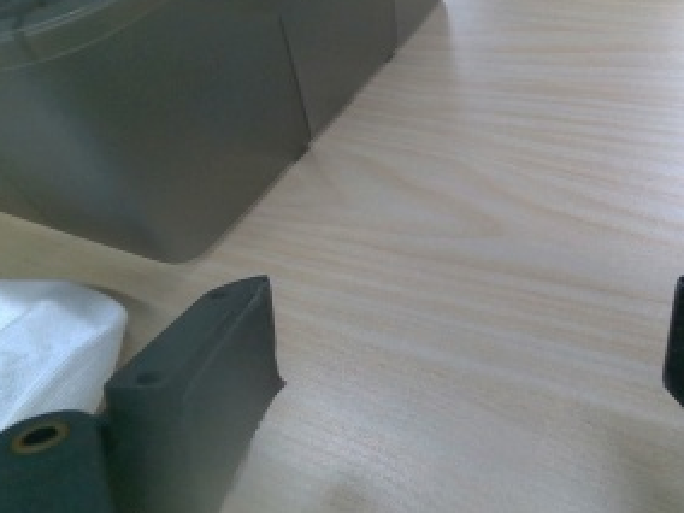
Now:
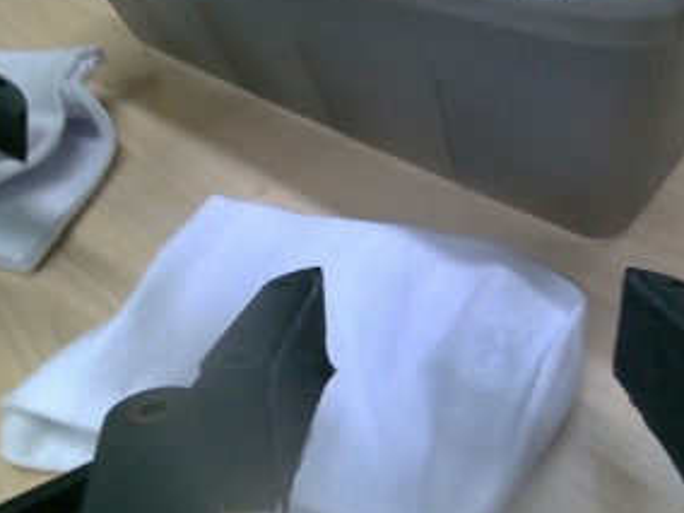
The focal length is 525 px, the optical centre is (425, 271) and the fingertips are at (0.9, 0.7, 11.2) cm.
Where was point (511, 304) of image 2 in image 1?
[33, 333]
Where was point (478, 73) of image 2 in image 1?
out of view
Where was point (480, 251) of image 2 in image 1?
[43, 290]
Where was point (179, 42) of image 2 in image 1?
out of view
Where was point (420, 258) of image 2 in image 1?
out of view
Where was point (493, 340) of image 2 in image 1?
out of view
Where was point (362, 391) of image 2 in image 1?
out of view
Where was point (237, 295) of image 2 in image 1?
out of view
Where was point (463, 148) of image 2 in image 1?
[34, 194]
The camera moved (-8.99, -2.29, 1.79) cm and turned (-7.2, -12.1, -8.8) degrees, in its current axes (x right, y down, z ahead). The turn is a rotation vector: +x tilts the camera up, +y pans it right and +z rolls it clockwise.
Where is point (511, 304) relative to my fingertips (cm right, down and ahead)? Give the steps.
Match in image 1: (33, 333)
Lens distortion: small
Without the rotation = (33, 333) rotated by (7.2, 12.1, 8.8) degrees = (184, 218)
Disparity in x = 184 − 511 = -327 px
Pixels from centre = 184 − 425 = -241 px
Depth = (focal length × move right − pixels from centre × move ahead) / disparity = (525 × (-8.99) − (-241) × 1.79) / (-327) = (-4719.75 − (-431.39)) / (-327) = -4288.36 / (-327) = 13.1 cm
Right of the camera = (x − centre x) × depth / focal length = (511 − 425) × 13.1 / 525 = 2.1 cm
Down from the camera = (y − centre y) × depth / focal length = (304 − 271) × 13.1 / 525 = 0.8 cm
Offset = (right, down, depth) − fingertips = (2.1, 0.8, 13.1) − (0.9, 0.7, 11.2) = (1.2, 0.1, 1.9) cm
If I closed now, would that point be between the fingertips? no
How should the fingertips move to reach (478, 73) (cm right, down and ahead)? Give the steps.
Match in image 1: out of view, so can't triangulate
Depth ≈ 12.9 cm
Right of the camera = (x − centre x) × depth / focal length = (478 − 425) × 12.9 / 525 = 1.3 cm
Down from the camera = (y − centre y) × depth / focal length = (73 − 271) × 12.9 / 525 = -4.9 cm
Offset = (right, down, depth) − fingertips = (1.3, -4.9, 12.9) − (0.9, 0.7, 11.2) = (0.4, -5.6, 1.7) cm
If I closed now, would that point be between the fingertips? no
